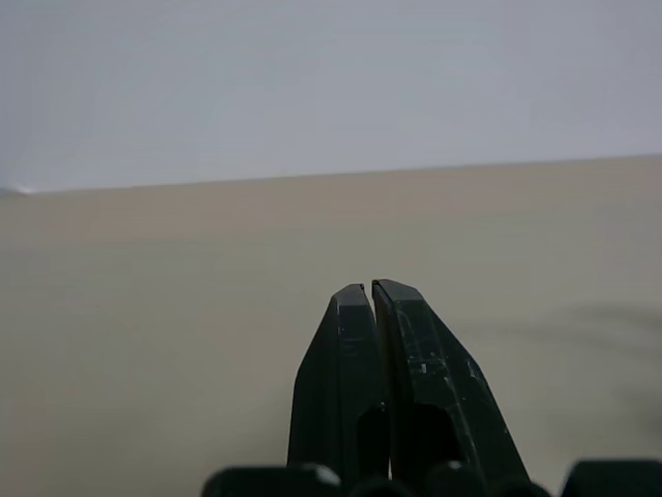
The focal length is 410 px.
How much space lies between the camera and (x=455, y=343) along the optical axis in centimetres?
7.0

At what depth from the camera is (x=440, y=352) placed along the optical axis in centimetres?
6.8

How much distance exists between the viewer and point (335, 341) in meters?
0.071

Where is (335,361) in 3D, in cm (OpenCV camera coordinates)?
(0.1, 1.8, 6.7)

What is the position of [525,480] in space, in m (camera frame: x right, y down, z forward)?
(0.025, 0.029, 0.051)

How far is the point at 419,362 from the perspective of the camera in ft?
0.215

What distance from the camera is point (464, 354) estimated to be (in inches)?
2.69

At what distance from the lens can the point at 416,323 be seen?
7.4cm

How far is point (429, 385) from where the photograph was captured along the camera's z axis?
0.204 ft

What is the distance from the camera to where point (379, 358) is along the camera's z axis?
6.7 cm

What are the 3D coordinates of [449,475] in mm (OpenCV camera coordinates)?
(15, 29, 52)

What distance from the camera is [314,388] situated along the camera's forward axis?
64 mm
